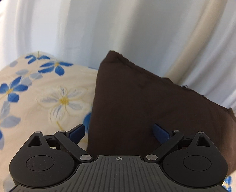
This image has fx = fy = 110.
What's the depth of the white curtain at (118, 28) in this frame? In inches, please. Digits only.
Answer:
12.2
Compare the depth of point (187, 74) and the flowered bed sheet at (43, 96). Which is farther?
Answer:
point (187, 74)
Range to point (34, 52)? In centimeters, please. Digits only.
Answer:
31.9
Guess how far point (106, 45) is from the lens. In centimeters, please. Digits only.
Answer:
35.0
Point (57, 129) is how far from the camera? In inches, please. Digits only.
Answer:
6.2
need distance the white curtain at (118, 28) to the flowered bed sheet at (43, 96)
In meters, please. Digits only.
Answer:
0.287
